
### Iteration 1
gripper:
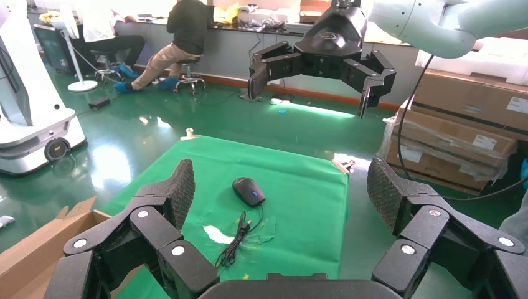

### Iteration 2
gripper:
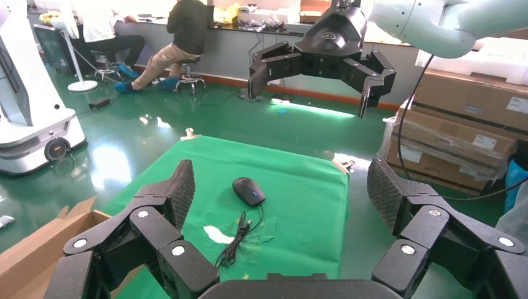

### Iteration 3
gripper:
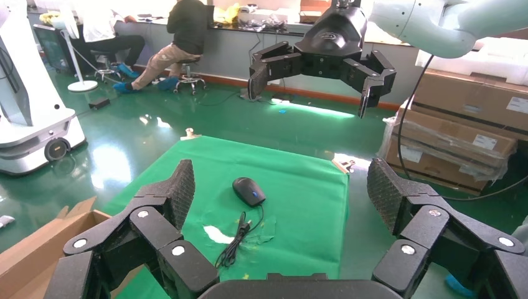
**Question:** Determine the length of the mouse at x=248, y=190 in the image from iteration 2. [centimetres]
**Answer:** about 9.4 centimeters

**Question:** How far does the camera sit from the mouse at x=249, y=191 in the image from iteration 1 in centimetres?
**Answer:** about 70.8 centimeters

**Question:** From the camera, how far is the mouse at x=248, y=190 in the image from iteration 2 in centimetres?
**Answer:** about 70.9 centimeters

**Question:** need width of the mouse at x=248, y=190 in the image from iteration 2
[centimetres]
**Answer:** about 5.7 centimeters

